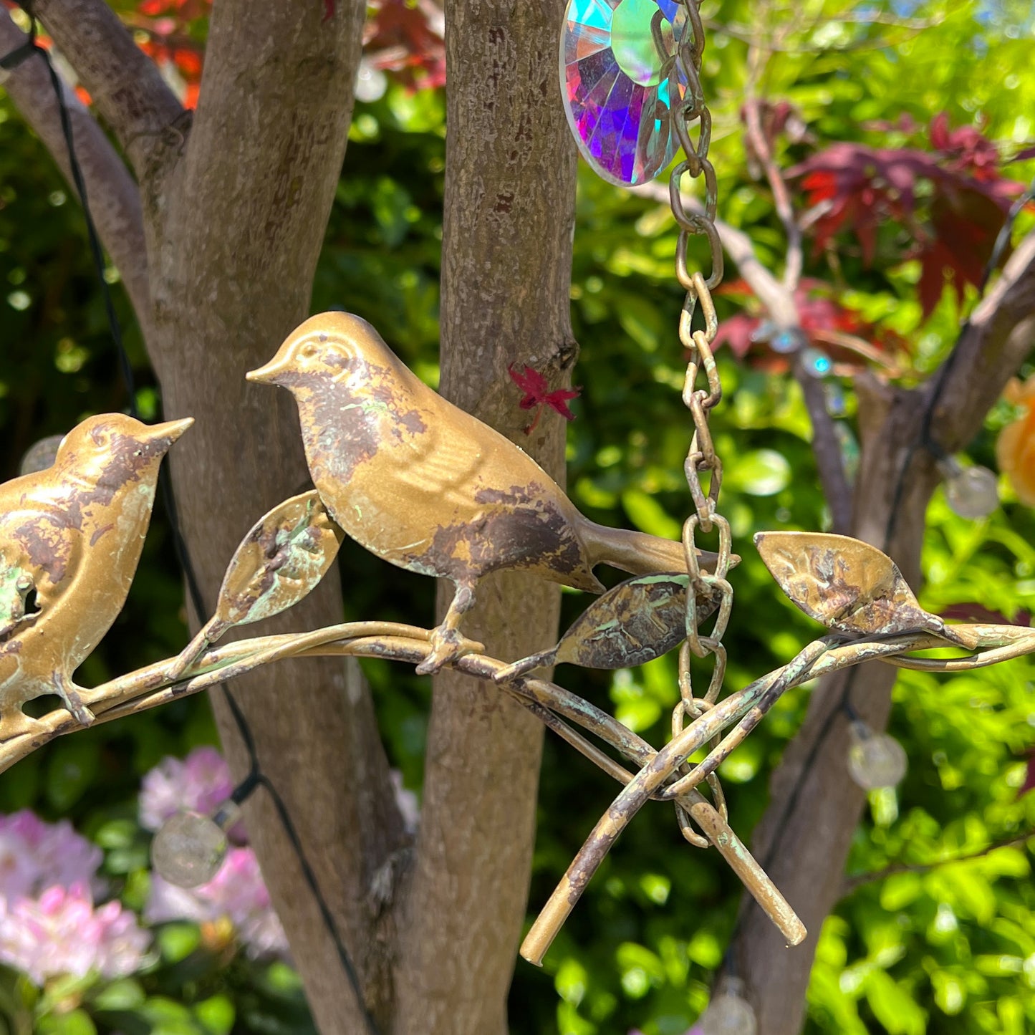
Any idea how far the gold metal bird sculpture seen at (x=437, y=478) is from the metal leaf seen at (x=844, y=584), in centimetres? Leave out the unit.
9.8

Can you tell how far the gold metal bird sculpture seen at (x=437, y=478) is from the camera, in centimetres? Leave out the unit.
35.8

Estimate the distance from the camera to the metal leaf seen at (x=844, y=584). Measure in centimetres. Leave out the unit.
35.6

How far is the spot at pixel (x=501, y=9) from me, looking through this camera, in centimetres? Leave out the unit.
41.7

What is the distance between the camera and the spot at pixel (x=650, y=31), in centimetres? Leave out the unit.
36.7

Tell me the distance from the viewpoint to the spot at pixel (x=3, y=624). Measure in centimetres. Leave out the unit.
35.6

